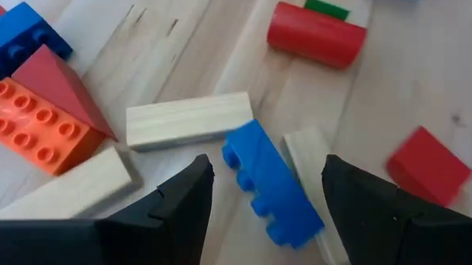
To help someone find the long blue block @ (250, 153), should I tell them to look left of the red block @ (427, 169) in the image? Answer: Yes.
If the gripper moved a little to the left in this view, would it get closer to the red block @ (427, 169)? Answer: No.
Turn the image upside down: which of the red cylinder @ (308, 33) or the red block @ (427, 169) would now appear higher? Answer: The red block.
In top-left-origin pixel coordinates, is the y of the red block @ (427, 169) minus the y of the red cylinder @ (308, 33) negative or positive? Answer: Positive.
